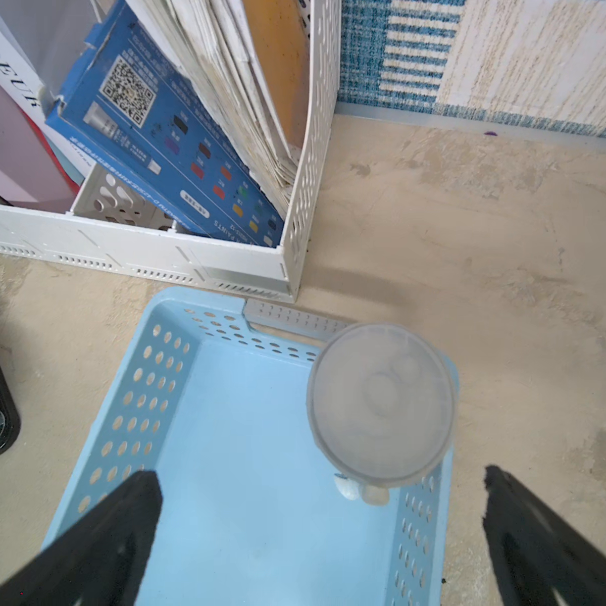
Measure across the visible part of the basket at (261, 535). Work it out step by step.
True size ≈ 21.5 cm
Edge pixels: (100, 410), (441, 565)
Size in the image = sqrt((441 - 100)^2 + (565 - 410)^2) = 375 px
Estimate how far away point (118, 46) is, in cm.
19.3
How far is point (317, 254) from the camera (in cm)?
34.0
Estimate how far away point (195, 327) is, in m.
0.278
